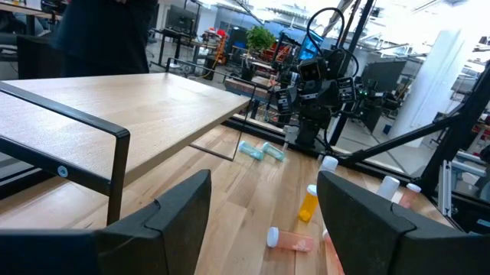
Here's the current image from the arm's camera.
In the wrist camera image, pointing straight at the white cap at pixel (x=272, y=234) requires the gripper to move down.
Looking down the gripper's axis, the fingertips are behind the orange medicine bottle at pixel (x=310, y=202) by 10 inches.
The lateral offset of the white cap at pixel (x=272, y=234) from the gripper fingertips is 1 inch to the right.
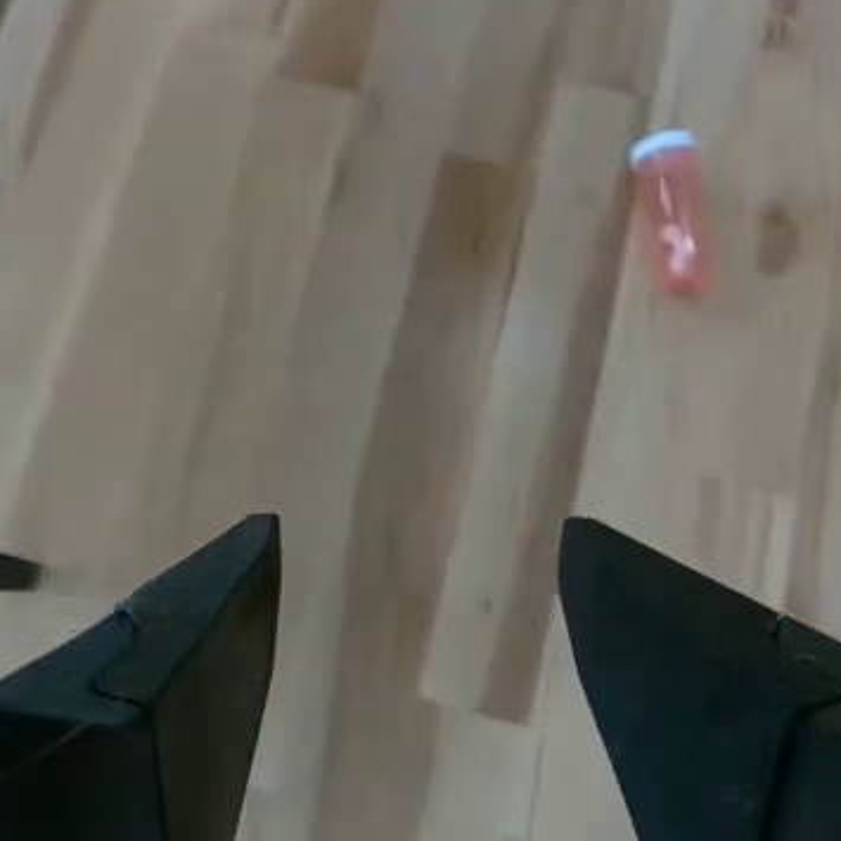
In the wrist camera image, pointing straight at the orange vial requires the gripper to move up.
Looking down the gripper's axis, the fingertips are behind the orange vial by 9 inches.
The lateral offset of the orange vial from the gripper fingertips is 5 inches to the right.
